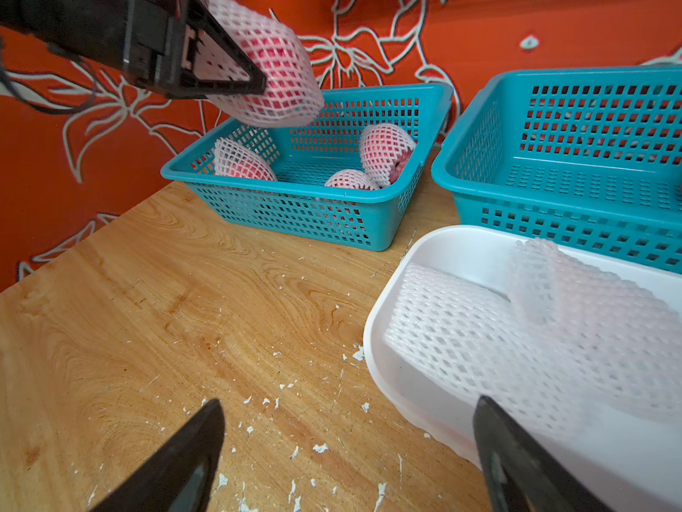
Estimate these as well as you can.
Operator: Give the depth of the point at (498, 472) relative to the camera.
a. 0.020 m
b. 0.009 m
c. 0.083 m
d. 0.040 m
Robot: c. 0.083 m
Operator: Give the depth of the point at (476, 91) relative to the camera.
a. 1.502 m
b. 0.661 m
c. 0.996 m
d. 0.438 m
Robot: d. 0.438 m
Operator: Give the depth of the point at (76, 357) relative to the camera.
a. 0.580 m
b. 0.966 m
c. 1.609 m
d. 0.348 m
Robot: d. 0.348 m
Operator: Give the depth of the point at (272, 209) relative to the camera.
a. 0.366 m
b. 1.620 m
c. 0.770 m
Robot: a. 0.366 m
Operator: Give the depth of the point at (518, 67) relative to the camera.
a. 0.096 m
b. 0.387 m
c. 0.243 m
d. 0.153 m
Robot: b. 0.387 m
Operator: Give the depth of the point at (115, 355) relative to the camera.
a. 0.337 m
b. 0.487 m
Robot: a. 0.337 m
